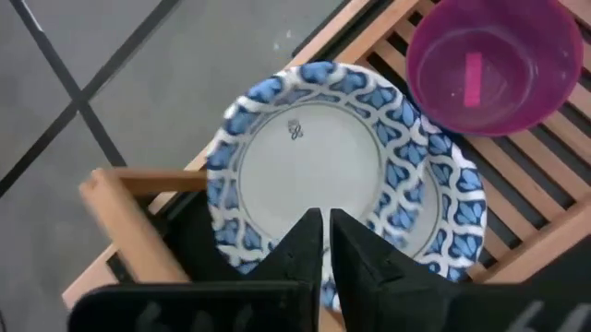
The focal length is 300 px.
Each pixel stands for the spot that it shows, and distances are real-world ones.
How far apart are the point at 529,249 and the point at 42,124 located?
1835mm

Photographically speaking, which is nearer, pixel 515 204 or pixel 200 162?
pixel 515 204

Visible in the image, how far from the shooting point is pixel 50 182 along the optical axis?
4.485ft

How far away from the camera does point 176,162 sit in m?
1.199

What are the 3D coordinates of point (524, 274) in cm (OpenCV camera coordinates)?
(18.9, 8.8, 24.6)

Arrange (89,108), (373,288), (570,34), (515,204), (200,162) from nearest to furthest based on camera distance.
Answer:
1. (373,288)
2. (570,34)
3. (515,204)
4. (200,162)
5. (89,108)

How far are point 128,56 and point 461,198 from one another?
148.1cm

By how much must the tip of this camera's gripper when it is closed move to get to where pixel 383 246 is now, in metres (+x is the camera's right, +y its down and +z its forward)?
(0.011, 0.001, -0.034)

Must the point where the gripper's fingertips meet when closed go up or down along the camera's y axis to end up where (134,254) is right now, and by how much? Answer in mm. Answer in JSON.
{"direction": "down", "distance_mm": 30}

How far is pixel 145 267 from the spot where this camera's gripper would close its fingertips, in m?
0.121

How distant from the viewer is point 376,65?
0.973ft

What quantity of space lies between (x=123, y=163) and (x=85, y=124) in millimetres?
291

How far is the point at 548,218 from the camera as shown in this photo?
0.833 feet

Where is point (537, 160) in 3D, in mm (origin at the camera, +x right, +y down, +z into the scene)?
(207, -8, 256)

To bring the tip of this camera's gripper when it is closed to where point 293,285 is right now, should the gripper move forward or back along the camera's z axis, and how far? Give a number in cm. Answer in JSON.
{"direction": "back", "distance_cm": 7.3}

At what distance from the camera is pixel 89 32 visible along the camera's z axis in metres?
1.375

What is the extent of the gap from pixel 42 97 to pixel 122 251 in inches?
67.30

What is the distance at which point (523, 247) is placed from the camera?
25.5cm

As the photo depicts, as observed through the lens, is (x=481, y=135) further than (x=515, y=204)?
No

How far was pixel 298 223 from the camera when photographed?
0.297ft

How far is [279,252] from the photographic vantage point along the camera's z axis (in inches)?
2.83

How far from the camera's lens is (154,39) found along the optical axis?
1.282 m

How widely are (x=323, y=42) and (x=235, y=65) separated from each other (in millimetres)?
947

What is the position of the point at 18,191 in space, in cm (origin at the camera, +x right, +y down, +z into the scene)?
(-133.6, 10.7, 141.2)

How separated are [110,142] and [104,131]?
62mm

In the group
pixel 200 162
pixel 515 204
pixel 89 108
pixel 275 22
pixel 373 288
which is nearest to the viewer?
pixel 373 288
